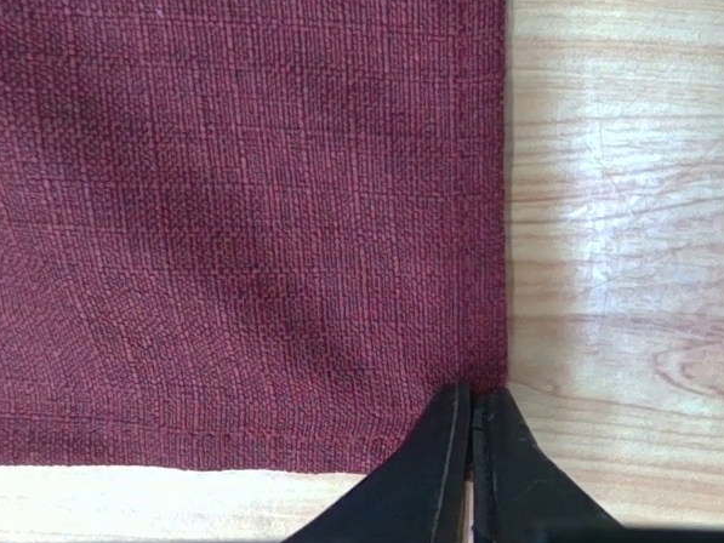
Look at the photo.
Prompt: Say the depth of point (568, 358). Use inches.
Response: Maybe 5.7 inches.

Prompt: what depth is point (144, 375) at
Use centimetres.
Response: I'd say 15.8 centimetres.

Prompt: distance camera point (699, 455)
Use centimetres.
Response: Maybe 14.9 centimetres.

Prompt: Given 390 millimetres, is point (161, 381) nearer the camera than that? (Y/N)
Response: Y

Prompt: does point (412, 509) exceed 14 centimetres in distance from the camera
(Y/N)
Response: N

